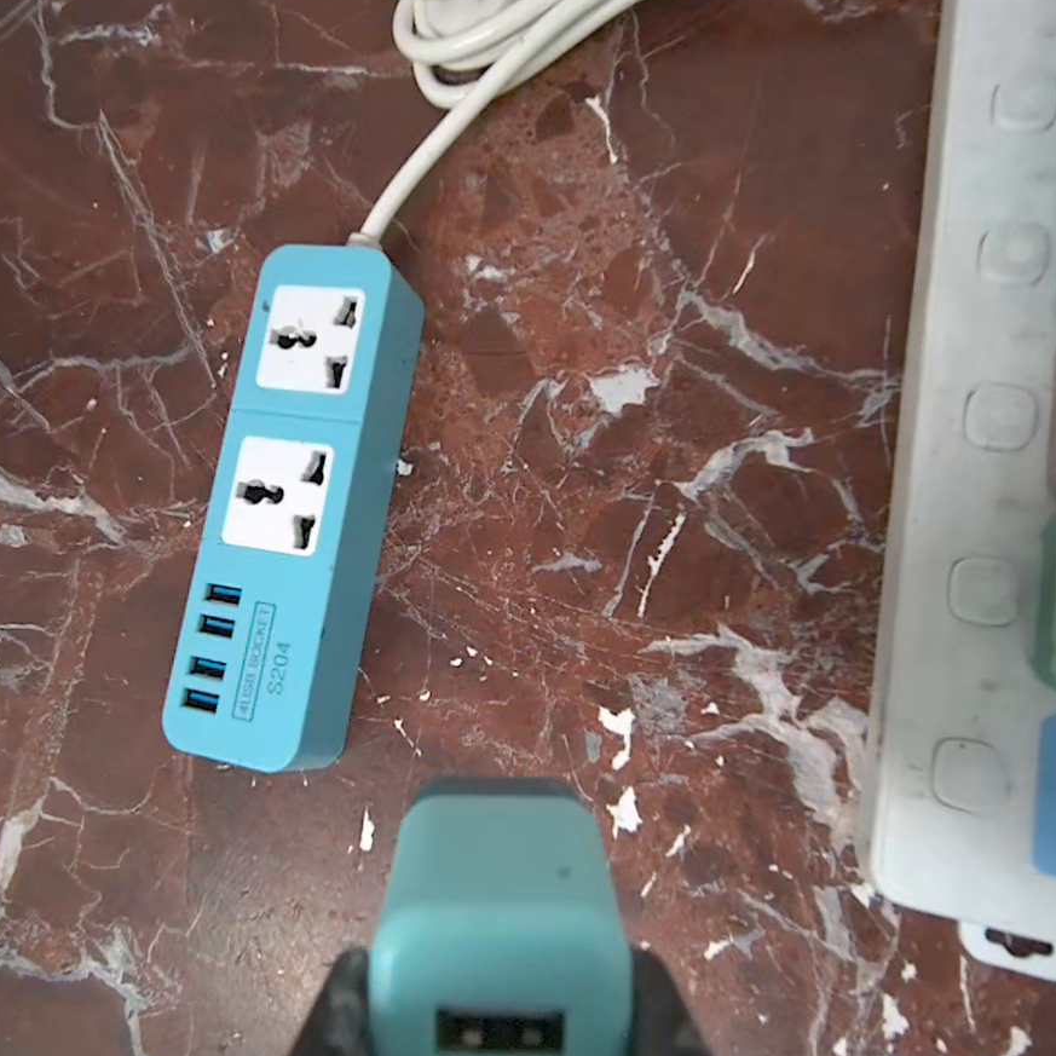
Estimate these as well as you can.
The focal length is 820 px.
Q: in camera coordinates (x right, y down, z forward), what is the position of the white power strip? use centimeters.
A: 11.7, 4.2, 20.0
